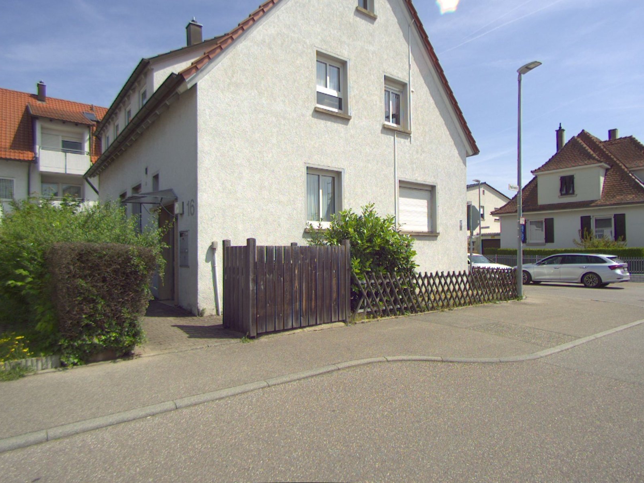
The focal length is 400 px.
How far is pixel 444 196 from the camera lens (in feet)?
40.9

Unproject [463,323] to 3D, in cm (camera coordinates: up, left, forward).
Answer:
(-143, -257, 733)

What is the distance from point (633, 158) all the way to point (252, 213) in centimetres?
3114

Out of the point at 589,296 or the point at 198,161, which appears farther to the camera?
the point at 589,296

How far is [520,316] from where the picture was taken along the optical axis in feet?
26.9

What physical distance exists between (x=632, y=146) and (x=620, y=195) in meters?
6.26

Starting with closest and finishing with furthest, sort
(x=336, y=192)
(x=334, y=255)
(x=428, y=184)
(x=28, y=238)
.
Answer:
(x=28, y=238) → (x=334, y=255) → (x=336, y=192) → (x=428, y=184)

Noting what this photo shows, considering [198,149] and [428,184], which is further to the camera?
[428,184]

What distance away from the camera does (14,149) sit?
2114 centimetres

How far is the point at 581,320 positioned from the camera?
809 cm

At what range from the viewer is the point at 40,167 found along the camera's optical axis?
2090 cm

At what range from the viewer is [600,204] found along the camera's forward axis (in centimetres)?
2607

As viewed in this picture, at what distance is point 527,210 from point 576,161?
4.23 m

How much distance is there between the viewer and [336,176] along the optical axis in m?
9.84

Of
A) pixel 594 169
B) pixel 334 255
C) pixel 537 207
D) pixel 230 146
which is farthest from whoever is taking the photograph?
pixel 537 207

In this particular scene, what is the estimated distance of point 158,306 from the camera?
815cm

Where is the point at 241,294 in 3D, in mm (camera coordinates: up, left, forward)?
(-802, 1264, 6148)

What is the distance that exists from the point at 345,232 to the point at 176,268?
12.0 feet

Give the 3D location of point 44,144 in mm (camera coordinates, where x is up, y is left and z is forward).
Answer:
(5478, 16258, 22652)

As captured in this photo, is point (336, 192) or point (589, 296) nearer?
point (336, 192)

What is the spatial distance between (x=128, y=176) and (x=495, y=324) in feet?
34.1

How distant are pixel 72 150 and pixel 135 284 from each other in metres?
27.0

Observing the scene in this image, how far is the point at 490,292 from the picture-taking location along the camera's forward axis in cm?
1118
